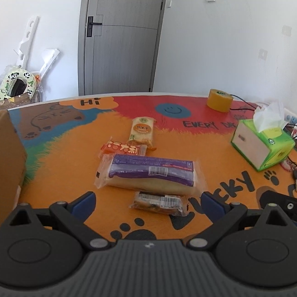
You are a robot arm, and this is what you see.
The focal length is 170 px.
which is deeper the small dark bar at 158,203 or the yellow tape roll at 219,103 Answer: yellow tape roll
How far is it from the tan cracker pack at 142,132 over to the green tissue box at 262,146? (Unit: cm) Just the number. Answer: 21
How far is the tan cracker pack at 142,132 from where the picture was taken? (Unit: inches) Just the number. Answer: 11
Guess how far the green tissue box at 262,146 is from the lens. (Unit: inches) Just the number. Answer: 10
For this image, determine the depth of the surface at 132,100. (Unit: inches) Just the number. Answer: 18
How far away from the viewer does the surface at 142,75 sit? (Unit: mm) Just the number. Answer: 1809
